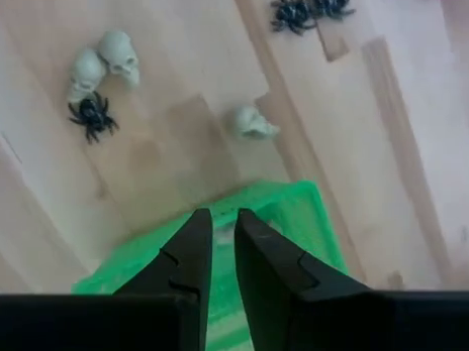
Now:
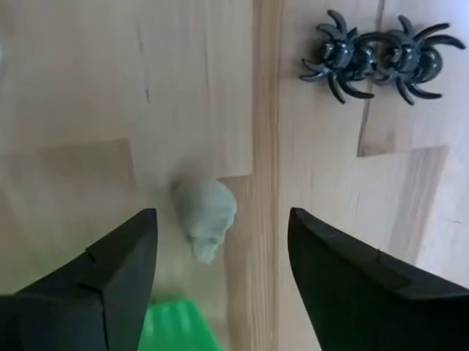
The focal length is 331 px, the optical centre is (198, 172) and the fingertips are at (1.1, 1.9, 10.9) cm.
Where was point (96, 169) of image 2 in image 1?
[191, 115]
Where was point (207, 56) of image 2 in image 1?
[224, 39]
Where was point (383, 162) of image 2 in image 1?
[346, 60]
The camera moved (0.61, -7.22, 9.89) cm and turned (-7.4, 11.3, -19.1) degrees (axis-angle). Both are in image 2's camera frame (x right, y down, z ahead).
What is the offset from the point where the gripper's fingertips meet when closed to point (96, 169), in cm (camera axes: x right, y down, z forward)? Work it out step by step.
Match in image 1: (191, 115)
Lens distortion: small
With the camera's turn undone = (191, 115) rotated by (7.4, -11.3, 19.1) degrees = (152, 59)
Parallax in y = 59 - 169 = -110 px
Pixels from centre = 59 - 172 = -113 px
Depth = (focal length × move down - pixels from centre × move ahead) / parallax = (331 × (-7.22) - (-113) × 9.89) / (-110) = (-2389.82 - (-1117.57)) / (-110) = -1272.25 / (-110) = 11.6 cm
Right of the camera = (x - centre x) × depth / focal length = (96 - 198) × 11.6 / 331 = -3.6 cm
Down from the camera = (y - centre y) × depth / focal length = (169 - 172) × 11.6 / 331 = -0.1 cm
Offset = (right, down, depth) - fingertips = (-3.6, -0.1, 11.6) - (1.1, 1.9, 10.9) = (-4.7, -2.0, 0.7) cm
Between the fingers? maybe
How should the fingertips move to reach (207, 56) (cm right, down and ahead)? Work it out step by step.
Match in image 1: (224, 39)
Lens distortion: small
With the camera's turn undone = (224, 39) rotated by (7.4, -11.3, 19.1) degrees = (211, -5)
Parallax in y = -5 - 56 = -61 px
Pixels from centre = -5 - 172 = -177 px
Depth = (focal length × move down - pixels from centre × move ahead) / parallax = (331 × (-7.22) - (-177) × 9.89) / (-61) = (-2389.82 - (-1750.53)) / (-61) = -639.29 / (-61) = 10.5 cm
Right of the camera = (x - centre x) × depth / focal length = (207 - 198) × 10.5 / 331 = 0.3 cm
Down from the camera = (y - centre y) × depth / focal length = (56 - 172) × 10.5 / 331 = -3.7 cm
Offset = (right, down, depth) - fingertips = (0.3, -3.7, 10.5) - (1.1, 1.9, 10.9) = (-0.8, -5.6, -0.4) cm
Between the fingers? no
